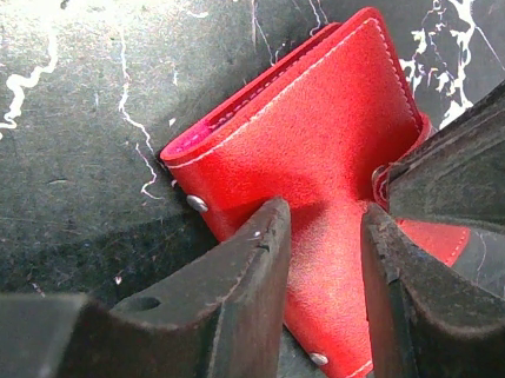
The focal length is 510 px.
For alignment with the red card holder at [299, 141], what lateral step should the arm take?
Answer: 0.006 meters to the left.
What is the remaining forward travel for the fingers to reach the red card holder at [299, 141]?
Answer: 0.015 meters.
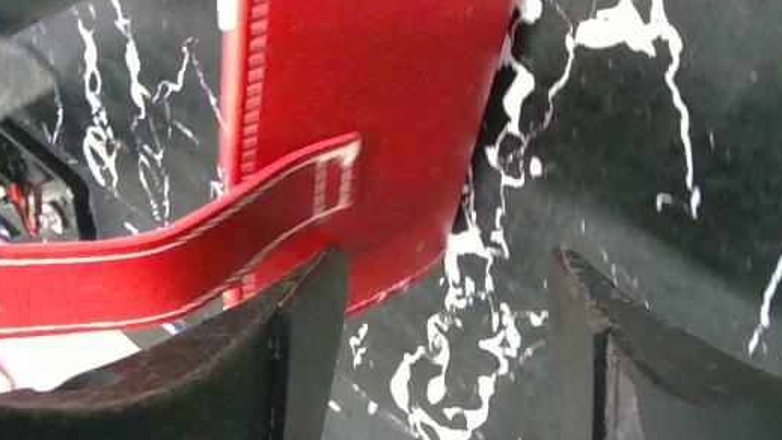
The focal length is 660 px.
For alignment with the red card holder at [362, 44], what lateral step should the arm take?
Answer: 0.015 meters to the left.
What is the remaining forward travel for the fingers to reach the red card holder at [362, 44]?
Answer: 0.023 meters.
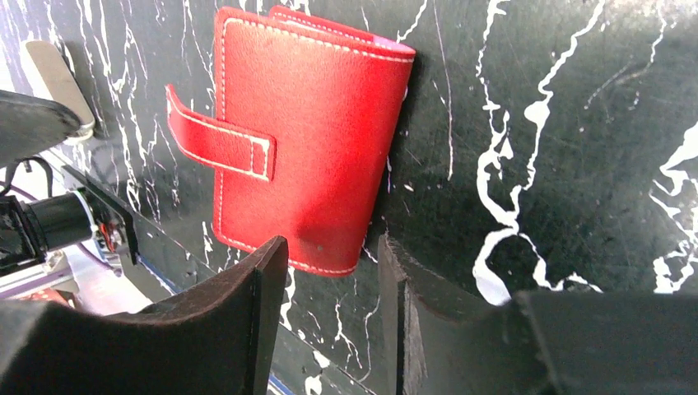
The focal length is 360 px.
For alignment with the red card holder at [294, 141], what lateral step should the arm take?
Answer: 0.013 meters to the left.
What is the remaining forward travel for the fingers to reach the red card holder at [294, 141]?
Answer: 0.024 meters.
